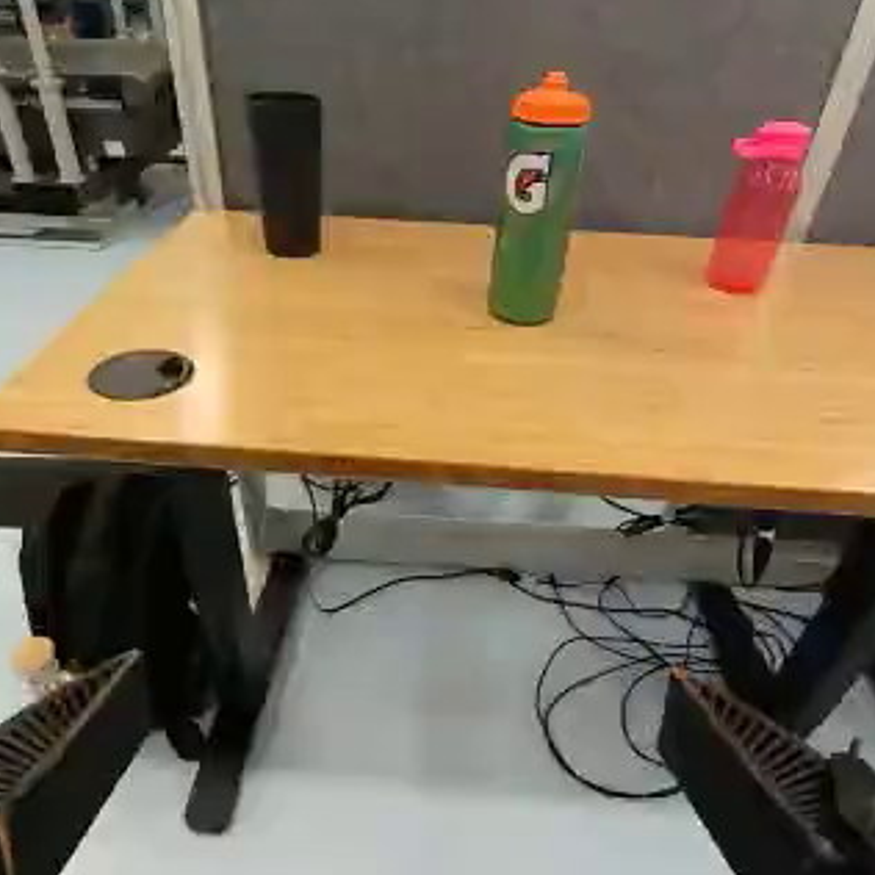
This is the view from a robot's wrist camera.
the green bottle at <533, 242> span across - 2.7 inches.
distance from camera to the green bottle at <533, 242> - 24.7 inches.
